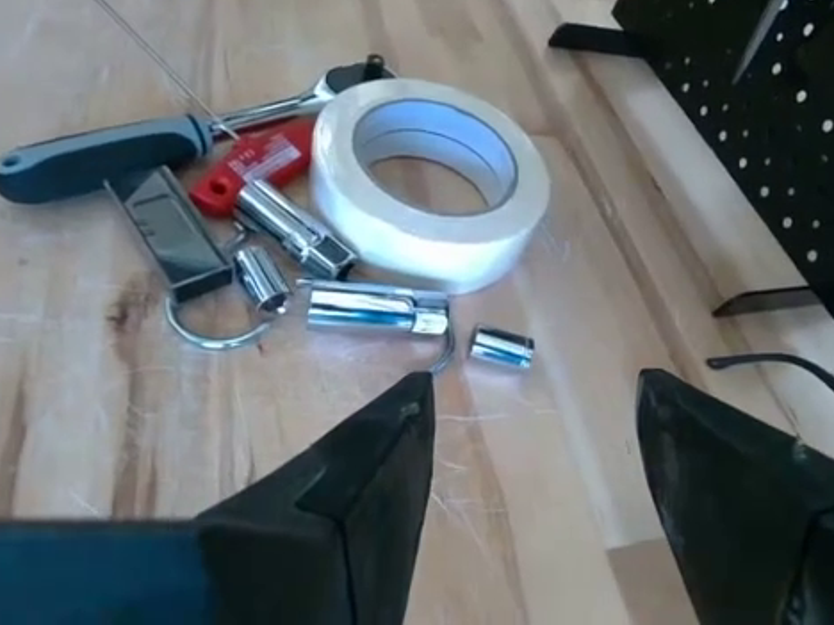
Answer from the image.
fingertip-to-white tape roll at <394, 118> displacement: 56 mm to the left, 40 mm up, 217 mm forward
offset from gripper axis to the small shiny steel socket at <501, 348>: 2 mm to the left, 51 mm down
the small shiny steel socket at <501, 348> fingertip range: 142 mm
